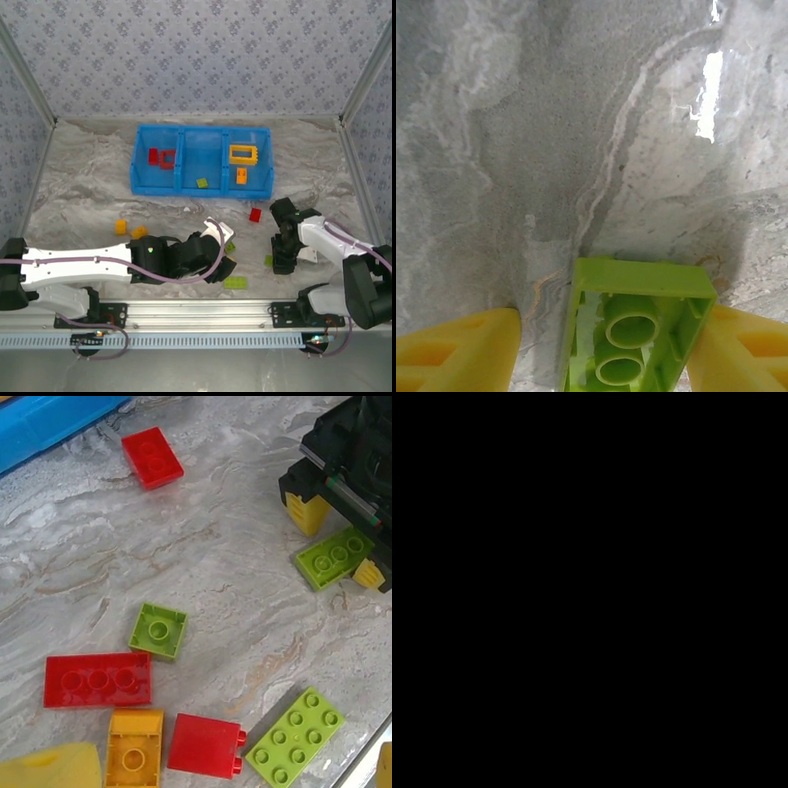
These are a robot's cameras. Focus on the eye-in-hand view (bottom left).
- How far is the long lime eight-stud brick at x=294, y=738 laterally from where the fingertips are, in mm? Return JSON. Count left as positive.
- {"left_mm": -36}
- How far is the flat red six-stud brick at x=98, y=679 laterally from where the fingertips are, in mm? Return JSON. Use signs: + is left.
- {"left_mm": 87}
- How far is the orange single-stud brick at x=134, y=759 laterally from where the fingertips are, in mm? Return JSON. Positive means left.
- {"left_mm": 61}
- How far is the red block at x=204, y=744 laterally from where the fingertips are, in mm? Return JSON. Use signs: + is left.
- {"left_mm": 19}
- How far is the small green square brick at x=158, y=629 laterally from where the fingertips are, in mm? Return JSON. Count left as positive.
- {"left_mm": 53}
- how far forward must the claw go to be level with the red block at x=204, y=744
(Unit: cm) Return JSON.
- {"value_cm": 11.2}
